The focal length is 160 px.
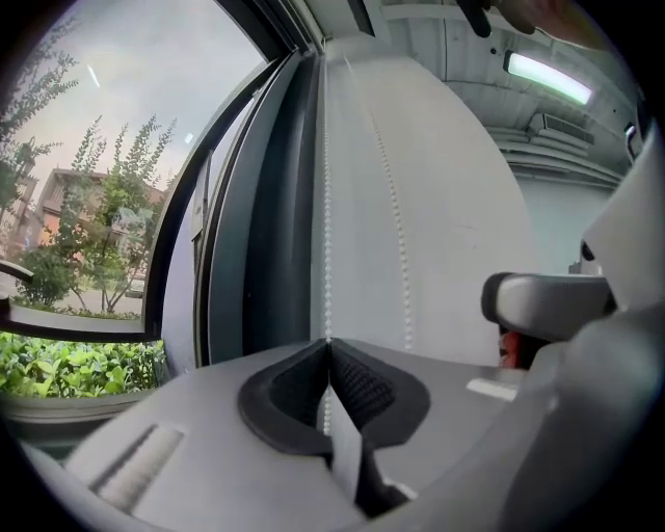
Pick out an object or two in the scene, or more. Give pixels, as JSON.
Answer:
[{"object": "white wall", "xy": [457, 187]}, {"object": "bead chain", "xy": [326, 207]}]

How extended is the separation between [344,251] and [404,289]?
0.07m

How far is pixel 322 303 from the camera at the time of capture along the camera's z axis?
0.15 m

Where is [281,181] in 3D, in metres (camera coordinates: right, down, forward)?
(-0.048, -0.084, 0.146)

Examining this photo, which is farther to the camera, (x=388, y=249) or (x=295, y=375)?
(x=388, y=249)

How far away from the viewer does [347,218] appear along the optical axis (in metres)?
0.16

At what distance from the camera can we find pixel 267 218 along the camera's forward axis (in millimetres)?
138

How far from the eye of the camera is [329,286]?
154mm

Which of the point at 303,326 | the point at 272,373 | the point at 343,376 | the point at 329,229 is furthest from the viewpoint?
the point at 329,229

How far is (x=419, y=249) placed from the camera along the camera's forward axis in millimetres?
140

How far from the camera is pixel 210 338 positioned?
92 mm

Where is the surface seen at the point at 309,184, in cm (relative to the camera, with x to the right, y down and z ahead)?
(-2.2, -9.0, 16.7)

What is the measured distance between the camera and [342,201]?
17.1 cm

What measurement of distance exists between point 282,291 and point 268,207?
3.16 inches

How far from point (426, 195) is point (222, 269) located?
0.21m

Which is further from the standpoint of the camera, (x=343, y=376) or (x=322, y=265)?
(x=322, y=265)

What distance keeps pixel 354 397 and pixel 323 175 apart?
22.4cm

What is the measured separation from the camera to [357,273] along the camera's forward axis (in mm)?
151
